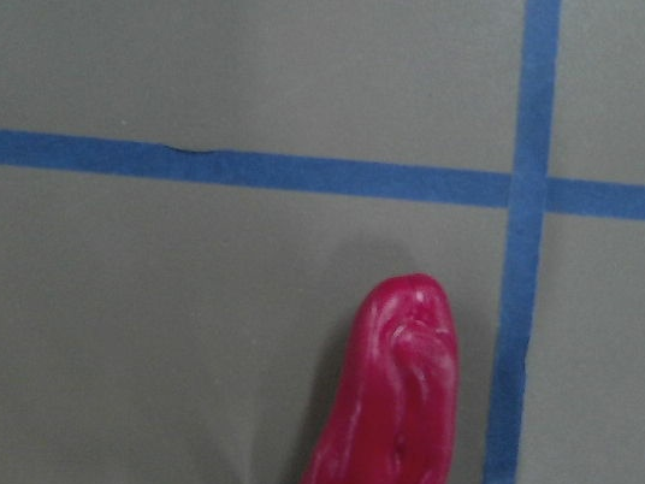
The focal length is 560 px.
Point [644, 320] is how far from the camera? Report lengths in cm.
Depth: 15.6 cm.
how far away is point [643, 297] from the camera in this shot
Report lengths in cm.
Approximately 15.6 cm.
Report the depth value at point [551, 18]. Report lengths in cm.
It's 15.6 cm away.
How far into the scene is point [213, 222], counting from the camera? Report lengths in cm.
Close to 15.9 cm.
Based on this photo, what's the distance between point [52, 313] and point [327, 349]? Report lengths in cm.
Approximately 7.9 cm.
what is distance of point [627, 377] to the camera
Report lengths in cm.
It's roughly 15.6 cm from the lens.
